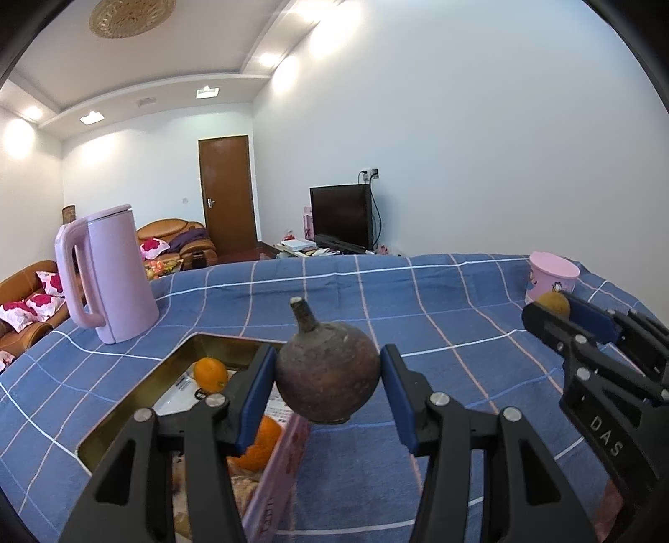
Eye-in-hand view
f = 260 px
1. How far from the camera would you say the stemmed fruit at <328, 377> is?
Approx. 9.5 centimetres
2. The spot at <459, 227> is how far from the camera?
Approx. 117.6 centimetres
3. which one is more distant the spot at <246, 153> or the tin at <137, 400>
The spot at <246, 153>
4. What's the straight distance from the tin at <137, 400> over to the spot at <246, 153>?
Approx. 453.1 centimetres
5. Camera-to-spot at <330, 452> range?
Approx. 16.7 centimetres
